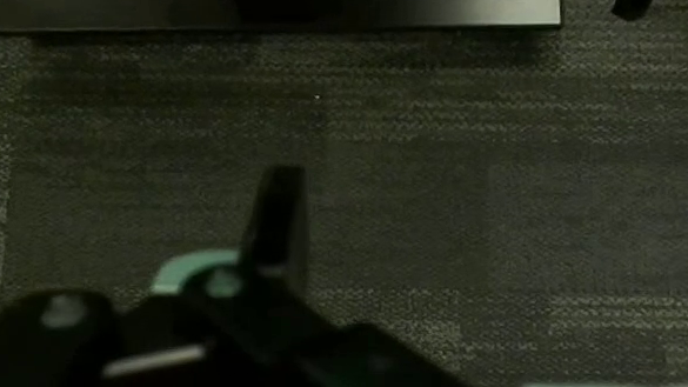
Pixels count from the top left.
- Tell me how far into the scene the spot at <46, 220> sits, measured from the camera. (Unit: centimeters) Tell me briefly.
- 104.5 cm, roughly.
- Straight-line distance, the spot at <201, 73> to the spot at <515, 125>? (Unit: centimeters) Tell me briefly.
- It's about 39.0 cm.
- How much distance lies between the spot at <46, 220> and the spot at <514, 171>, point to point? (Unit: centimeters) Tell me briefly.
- roughly 56.1 cm
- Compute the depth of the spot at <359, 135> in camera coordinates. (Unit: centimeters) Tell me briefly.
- Its depth is about 104.6 cm.
